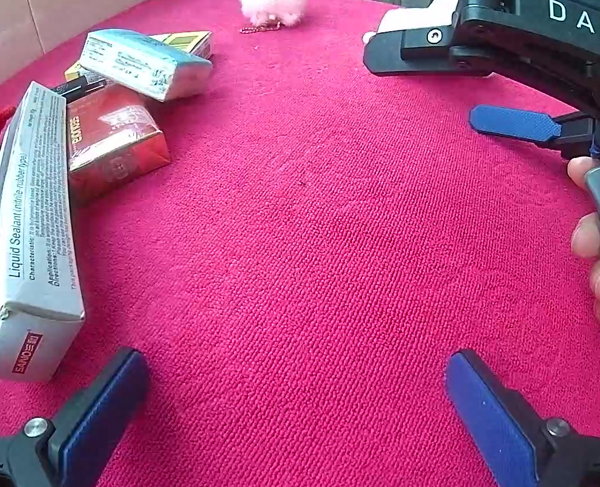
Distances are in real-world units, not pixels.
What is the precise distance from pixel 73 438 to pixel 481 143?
0.23 meters

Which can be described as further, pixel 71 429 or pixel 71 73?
pixel 71 73

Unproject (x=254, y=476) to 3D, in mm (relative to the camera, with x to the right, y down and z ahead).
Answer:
(-13, 68, 87)

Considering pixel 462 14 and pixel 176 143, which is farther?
pixel 176 143

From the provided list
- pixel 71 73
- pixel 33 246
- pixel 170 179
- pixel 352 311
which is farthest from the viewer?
pixel 71 73

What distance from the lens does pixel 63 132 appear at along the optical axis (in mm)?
148

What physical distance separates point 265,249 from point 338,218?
0.108 feet

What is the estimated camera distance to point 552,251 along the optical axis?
137 millimetres

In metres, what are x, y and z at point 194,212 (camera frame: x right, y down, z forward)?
(-0.045, -0.013, 0.149)

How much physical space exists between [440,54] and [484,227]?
0.268ft

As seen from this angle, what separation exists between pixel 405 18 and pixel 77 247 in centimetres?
26.3

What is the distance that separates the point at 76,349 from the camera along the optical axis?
0.11 metres

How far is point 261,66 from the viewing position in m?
0.24

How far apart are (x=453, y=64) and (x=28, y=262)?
0.14 metres

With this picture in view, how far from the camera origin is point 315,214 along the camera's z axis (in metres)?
0.15

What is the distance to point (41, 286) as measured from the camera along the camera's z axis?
0.08 m

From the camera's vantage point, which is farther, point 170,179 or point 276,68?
point 276,68

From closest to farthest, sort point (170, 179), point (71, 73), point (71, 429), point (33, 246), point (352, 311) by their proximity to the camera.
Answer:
point (71, 429)
point (33, 246)
point (352, 311)
point (170, 179)
point (71, 73)

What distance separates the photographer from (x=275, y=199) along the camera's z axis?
15.3 centimetres

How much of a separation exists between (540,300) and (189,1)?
0.51m

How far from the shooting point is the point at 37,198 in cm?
10.5

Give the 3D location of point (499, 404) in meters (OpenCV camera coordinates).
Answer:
(0.051, 0.041, 0.074)

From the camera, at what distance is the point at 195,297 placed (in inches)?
4.87
